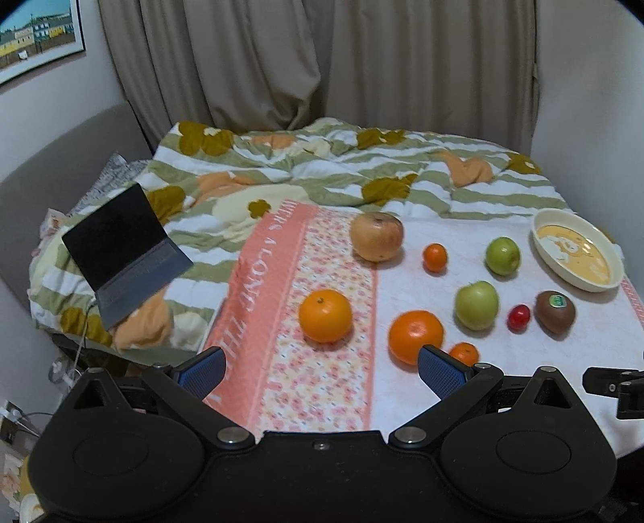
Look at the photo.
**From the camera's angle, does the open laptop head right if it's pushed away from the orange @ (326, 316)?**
No.

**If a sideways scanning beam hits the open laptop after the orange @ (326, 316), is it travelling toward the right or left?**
Left.

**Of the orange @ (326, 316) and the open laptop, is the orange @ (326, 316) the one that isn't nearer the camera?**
No.

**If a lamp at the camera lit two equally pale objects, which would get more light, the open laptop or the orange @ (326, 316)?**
The orange.

